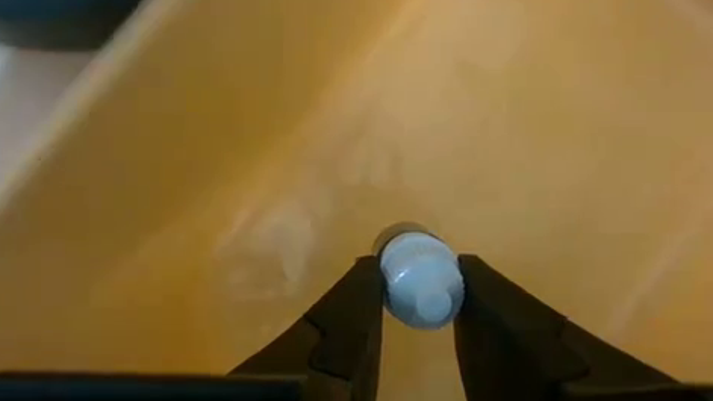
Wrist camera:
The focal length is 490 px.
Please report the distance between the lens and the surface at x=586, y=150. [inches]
6.0 in

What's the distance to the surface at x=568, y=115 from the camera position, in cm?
15.3 cm

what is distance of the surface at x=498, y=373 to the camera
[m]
0.064 m

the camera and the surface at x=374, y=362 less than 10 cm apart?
yes

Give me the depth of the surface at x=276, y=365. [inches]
2.4 in

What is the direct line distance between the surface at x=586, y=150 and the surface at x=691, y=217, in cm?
3.9 cm

